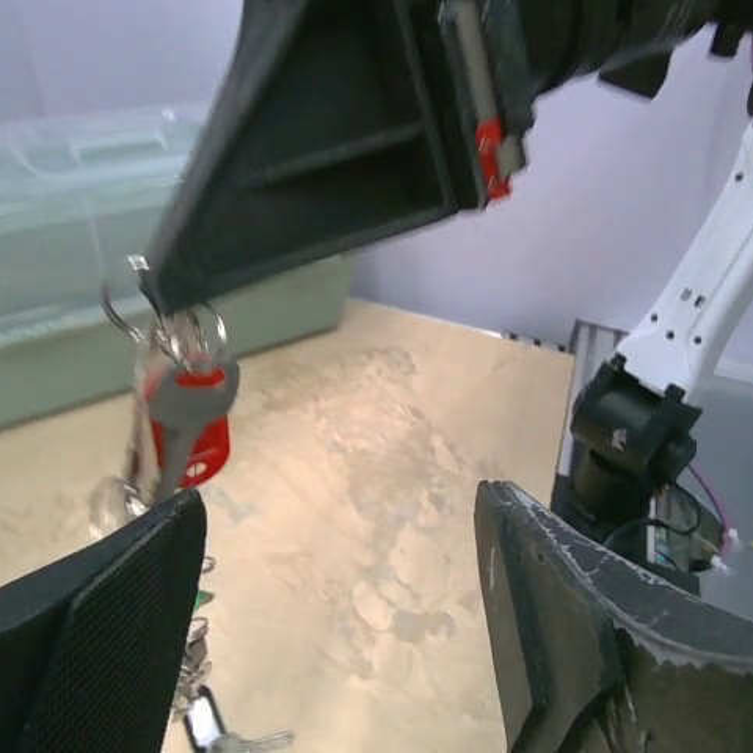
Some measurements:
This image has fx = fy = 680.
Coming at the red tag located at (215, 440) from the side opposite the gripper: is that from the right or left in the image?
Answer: left
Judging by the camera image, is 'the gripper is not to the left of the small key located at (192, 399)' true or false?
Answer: true
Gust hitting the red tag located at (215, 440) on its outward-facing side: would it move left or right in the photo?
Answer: right
